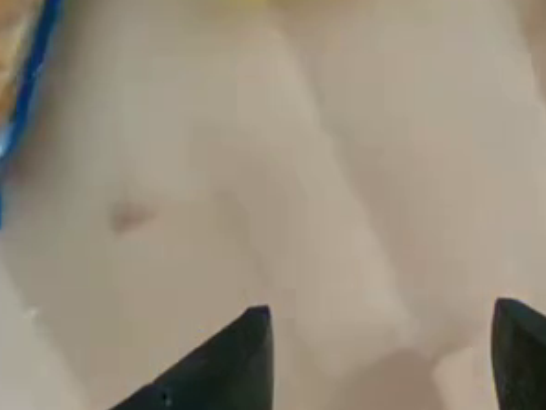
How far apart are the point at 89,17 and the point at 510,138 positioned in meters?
0.175

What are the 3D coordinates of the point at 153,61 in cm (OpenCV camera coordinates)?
(-4.5, -5.5, 23.7)

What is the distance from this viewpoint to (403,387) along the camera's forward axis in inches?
10.26

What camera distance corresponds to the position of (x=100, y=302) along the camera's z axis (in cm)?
24.8

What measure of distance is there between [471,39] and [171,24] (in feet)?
0.393

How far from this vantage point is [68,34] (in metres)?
0.234

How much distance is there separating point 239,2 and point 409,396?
181 millimetres

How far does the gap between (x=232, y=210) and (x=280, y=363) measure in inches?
2.73

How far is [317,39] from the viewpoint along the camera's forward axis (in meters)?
0.240

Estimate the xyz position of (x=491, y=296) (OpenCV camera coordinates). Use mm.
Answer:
(98, 41, 258)

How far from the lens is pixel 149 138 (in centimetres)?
24.1

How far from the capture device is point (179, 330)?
0.251 metres

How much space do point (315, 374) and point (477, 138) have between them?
12.3cm

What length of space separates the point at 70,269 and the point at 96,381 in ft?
0.160

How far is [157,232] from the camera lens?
24.5cm

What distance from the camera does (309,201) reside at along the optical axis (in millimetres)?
248

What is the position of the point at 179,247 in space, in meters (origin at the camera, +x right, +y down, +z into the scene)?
(-0.038, 0.017, 0.247)

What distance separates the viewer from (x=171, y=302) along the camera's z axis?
0.818 feet
